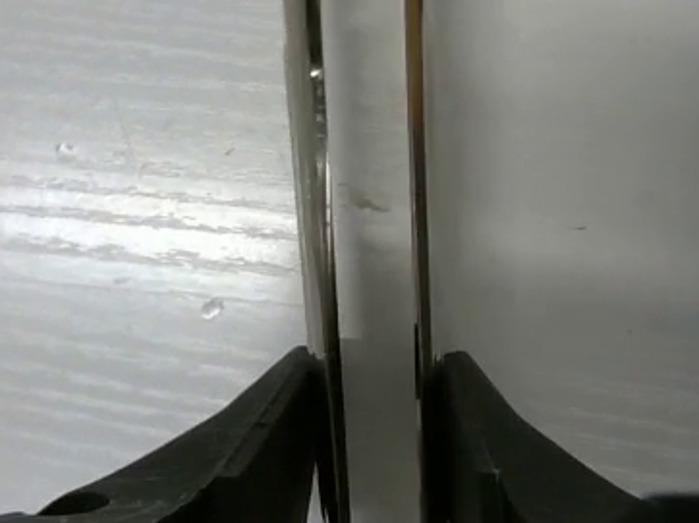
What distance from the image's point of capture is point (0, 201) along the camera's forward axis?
0.156m

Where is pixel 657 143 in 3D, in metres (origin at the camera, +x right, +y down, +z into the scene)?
(0.060, -0.023, 0.143)

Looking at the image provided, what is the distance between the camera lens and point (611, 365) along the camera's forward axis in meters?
0.147

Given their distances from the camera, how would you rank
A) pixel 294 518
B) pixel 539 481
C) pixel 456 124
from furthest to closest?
pixel 456 124
pixel 294 518
pixel 539 481

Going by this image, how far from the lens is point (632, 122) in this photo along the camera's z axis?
143 mm

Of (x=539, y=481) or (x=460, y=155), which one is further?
(x=460, y=155)

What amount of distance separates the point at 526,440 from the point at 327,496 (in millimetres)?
69

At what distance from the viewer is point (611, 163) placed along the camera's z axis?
0.473 feet

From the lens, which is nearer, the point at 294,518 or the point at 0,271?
the point at 294,518

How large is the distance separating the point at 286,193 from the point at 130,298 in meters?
0.038

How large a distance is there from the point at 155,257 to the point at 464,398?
72 mm

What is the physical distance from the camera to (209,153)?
0.498 ft

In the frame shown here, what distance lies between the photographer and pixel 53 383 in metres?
0.158

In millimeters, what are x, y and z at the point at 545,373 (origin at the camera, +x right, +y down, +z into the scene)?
(39, 22, 148)

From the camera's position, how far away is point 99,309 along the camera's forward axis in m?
0.156

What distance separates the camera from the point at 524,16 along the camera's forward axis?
0.473ft

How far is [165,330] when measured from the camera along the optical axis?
155 millimetres

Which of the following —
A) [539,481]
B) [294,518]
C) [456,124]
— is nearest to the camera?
[539,481]

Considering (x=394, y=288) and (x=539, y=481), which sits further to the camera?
(x=394, y=288)

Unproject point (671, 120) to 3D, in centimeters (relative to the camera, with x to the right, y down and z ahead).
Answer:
(6.2, -2.7, 14.3)

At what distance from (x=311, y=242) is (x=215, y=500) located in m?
0.076

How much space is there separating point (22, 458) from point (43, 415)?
0.010m
